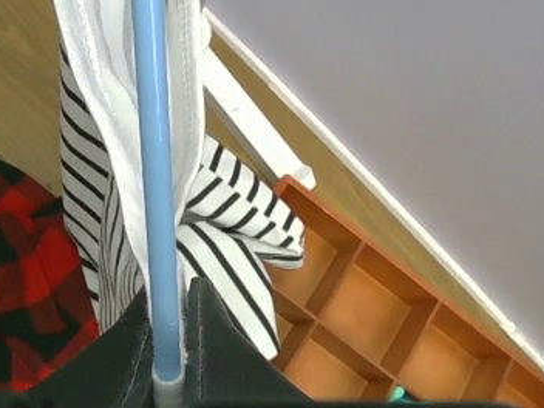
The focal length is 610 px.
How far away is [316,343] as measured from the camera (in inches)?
20.93

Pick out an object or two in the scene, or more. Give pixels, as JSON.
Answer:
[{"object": "hanger", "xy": [152, 71]}]

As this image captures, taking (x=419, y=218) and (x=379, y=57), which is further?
(x=419, y=218)

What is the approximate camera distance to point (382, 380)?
51.2cm

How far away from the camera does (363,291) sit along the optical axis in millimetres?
562

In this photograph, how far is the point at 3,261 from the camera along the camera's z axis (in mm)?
425

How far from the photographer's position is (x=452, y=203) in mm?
572

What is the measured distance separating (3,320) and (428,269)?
396 mm

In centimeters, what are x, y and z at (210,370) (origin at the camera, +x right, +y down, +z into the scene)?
(-0.9, 2.4, 8.8)

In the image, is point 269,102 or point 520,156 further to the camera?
point 269,102

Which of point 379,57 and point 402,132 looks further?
point 402,132

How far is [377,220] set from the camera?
0.604m

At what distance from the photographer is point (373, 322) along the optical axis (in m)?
0.555

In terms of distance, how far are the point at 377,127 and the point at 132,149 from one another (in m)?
0.460

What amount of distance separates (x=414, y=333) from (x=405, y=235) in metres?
0.110

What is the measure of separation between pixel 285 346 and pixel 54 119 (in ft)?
0.907

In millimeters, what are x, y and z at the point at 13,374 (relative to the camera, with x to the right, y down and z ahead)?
(-185, 122, 411)

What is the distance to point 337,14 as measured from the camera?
1.665ft
